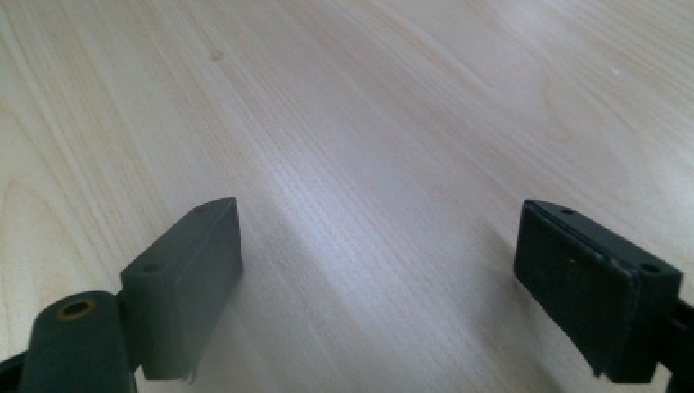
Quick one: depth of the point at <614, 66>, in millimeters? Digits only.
144
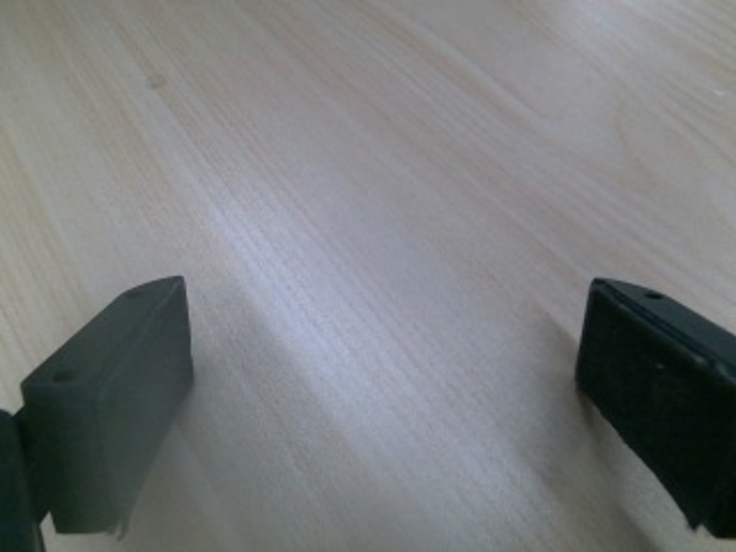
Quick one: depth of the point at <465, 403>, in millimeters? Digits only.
102
